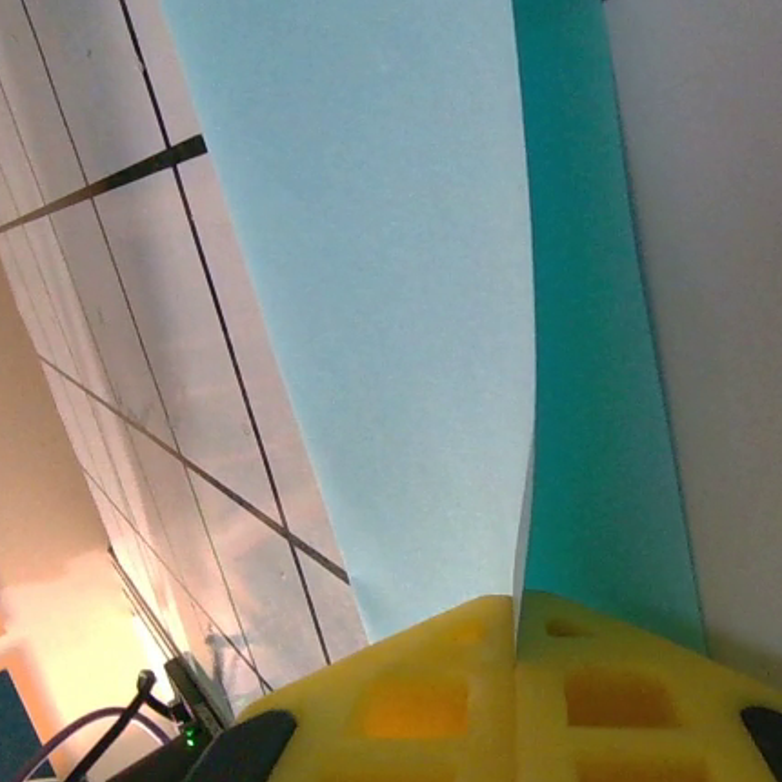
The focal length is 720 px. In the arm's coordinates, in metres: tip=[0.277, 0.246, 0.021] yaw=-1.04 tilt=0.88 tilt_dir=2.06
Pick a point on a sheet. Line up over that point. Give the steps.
Sheet: at (390, 253)
Going straight down, the gripper lands at: (564, 599)
Gap right in the image ≈ -0.032 m
Gap up in the image ≈ 0.043 m
Image right, in the arm's axes = (cos(yaw), sin(yaw)) = (cos(-1.04), sin(-1.04)) = (0.506, -0.862)
Image up, in the arm's axes = (-sin(yaw), cos(yaw)) = (0.862, 0.506)
Move = gap right × image right + gap up × image up = -0.032 × (0.506, -0.862) + 0.043 × (0.862, 0.506) = (0.021, 0.049) m
Goal = tip + move = (0.277, 0.246) + (0.021, 0.049) = (0.298, 0.295) m
Length of the move = √(0.021² + 0.049²) = 0.053 m
Already lined up (within 0.02 m)? 0.053 ≥ 0.02, so no
